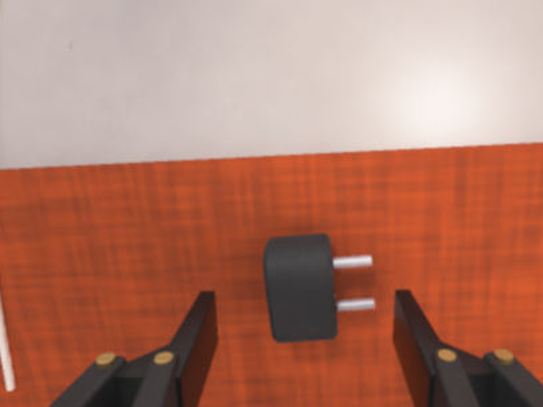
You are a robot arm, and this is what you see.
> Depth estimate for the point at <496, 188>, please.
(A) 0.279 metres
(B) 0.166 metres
B
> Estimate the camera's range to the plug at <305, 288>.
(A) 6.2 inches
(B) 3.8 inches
A
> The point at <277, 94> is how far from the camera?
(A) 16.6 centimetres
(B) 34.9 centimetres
A
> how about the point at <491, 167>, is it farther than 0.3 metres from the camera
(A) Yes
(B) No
B
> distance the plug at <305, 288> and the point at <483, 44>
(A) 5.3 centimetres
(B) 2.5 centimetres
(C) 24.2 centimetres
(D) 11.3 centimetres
D
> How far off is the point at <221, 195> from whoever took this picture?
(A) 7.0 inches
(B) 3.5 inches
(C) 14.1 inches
A
